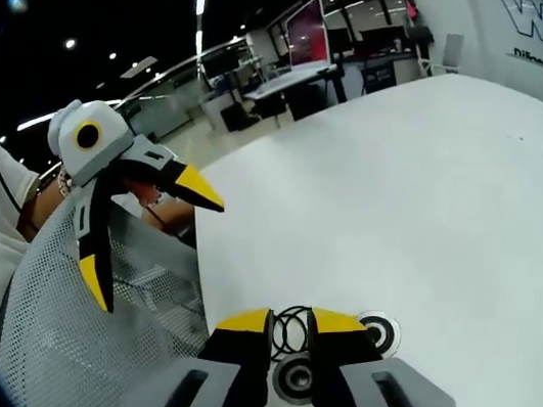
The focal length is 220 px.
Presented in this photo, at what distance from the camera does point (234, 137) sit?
10.836ft

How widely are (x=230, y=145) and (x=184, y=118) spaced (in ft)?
8.879

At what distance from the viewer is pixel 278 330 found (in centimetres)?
16.4

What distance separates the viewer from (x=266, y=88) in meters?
0.620

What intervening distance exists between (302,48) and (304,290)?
0.779 m

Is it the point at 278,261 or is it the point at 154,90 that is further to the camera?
the point at 154,90

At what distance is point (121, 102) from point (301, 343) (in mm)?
6210

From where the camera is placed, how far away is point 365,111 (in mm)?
466

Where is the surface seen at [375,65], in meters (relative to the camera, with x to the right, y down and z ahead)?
(0.962, -1.318, 1.575)

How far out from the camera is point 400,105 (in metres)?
0.438

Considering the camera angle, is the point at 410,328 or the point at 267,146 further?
the point at 267,146

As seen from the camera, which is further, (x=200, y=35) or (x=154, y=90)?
(x=154, y=90)

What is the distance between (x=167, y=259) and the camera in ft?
0.822

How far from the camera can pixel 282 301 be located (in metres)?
0.186

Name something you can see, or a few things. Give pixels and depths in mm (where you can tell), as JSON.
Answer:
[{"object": "rings", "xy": [289, 328]}, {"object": "metal wheel", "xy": [297, 376], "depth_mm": 113}]

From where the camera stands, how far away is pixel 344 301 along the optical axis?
0.536 ft

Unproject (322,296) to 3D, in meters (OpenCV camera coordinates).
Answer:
(0.044, 0.082, 0.175)

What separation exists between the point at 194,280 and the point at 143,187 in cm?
13.4
